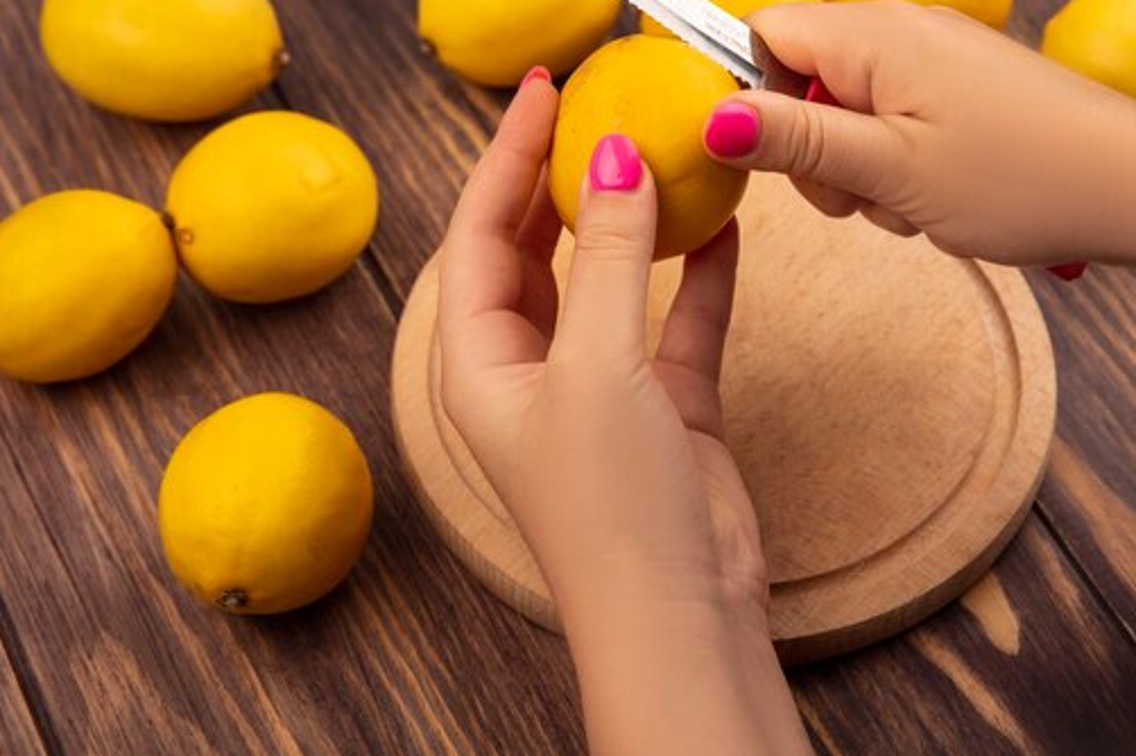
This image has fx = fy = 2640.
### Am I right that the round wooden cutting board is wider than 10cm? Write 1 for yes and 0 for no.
1

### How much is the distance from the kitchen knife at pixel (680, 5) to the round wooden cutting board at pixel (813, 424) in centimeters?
About 15.0cm.

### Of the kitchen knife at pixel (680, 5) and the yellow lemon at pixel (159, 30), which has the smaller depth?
The kitchen knife.

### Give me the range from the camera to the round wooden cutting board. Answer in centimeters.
About 80.8cm.

